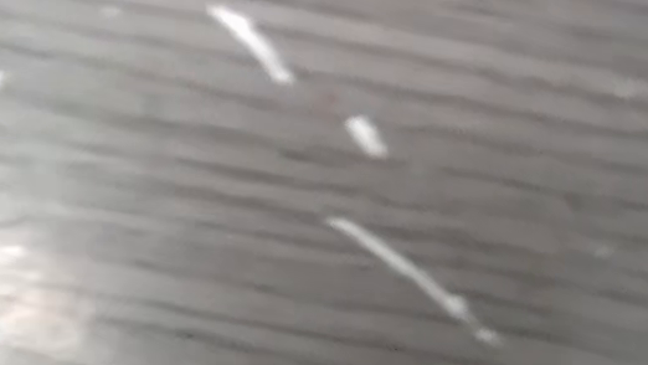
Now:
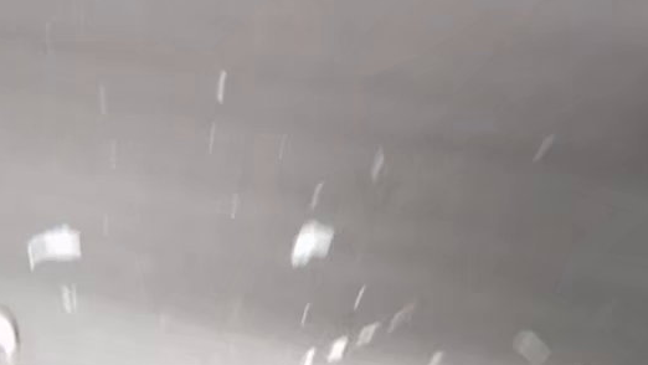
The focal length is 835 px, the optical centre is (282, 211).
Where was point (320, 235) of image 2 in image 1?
out of view
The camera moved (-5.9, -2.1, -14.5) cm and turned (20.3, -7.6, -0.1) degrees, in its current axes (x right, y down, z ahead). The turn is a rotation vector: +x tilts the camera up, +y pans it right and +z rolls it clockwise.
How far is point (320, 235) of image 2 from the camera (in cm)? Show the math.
Match in image 1: out of view, so can't triangulate
Depth ≈ 23.4 cm
